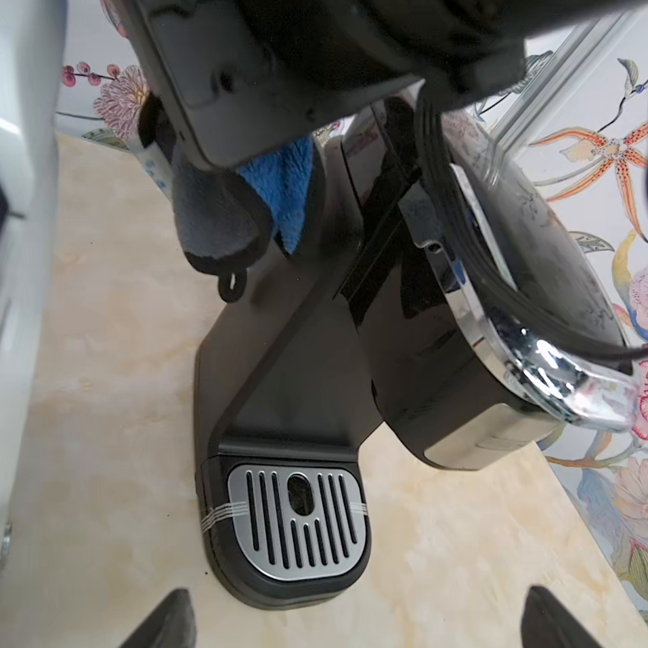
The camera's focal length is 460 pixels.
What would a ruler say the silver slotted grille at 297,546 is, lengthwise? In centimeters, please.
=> 10.7 centimeters
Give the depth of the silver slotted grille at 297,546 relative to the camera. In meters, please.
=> 0.279 meters
